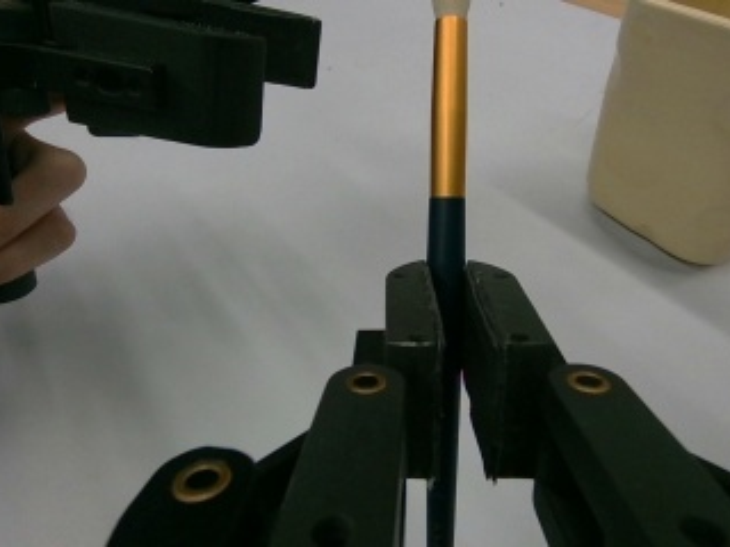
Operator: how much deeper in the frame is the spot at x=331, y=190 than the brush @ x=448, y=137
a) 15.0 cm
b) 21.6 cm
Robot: b) 21.6 cm
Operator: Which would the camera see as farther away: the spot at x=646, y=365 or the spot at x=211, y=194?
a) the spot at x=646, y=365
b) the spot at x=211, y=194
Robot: b) the spot at x=211, y=194
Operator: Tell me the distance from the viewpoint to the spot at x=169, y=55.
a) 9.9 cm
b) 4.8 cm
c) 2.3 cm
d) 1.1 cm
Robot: a) 9.9 cm
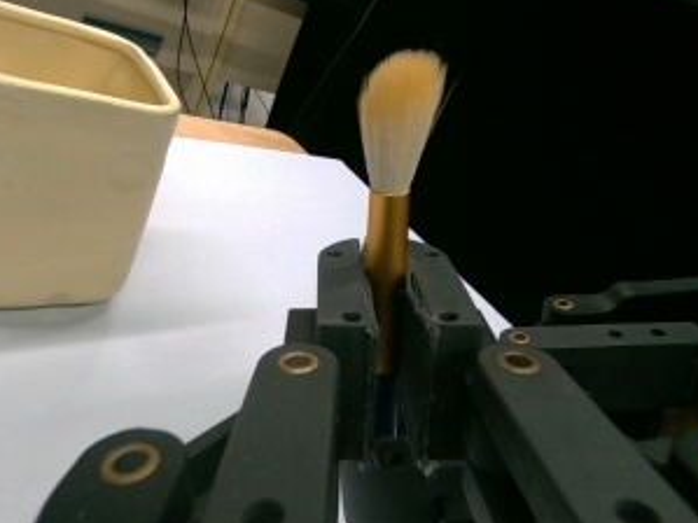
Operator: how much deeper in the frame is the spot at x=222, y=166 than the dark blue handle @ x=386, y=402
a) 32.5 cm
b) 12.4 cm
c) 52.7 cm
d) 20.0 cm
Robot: a) 32.5 cm
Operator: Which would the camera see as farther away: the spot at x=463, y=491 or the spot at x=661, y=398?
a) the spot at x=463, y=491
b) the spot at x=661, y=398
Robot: b) the spot at x=661, y=398
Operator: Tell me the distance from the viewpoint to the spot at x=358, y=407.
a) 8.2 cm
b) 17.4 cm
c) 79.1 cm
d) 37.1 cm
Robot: a) 8.2 cm
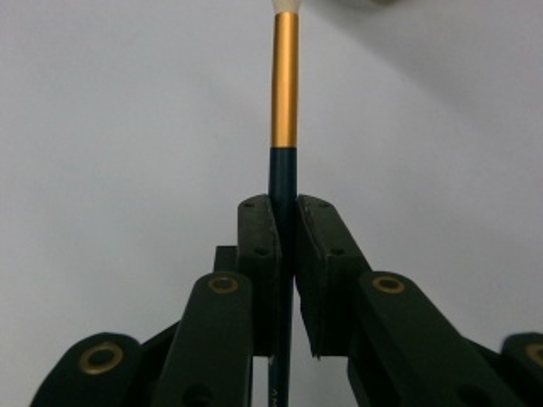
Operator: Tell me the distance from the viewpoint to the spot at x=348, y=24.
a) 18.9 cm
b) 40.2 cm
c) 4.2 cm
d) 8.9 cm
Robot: a) 18.9 cm
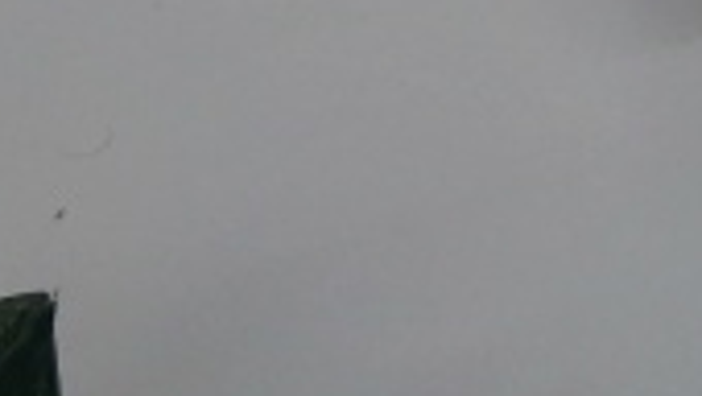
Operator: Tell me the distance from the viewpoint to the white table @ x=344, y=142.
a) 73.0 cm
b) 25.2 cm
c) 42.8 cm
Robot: b) 25.2 cm
